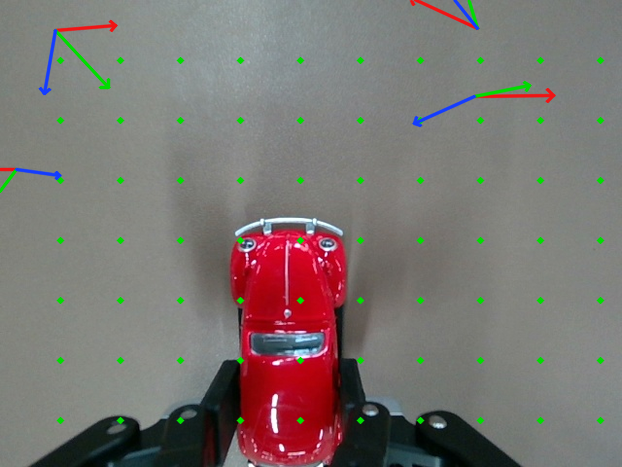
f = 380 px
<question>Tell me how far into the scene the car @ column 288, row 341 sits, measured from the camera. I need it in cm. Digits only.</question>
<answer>13.8</answer>
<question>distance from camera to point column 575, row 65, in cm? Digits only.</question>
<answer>15.5</answer>
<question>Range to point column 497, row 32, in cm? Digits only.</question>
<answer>15.2</answer>
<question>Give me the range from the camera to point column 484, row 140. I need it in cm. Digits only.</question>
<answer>15.9</answer>
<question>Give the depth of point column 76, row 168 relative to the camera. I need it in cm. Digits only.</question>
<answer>15.6</answer>
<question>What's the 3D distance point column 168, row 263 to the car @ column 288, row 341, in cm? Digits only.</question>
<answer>6.5</answer>
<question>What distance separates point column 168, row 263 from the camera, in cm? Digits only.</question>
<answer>16.3</answer>
